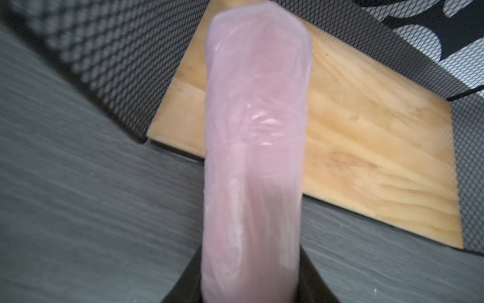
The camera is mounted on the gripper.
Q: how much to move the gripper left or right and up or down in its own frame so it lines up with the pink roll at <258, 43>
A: right: 0.2 inches / up: 3.6 inches
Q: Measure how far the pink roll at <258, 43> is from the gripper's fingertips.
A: ~3.7 inches
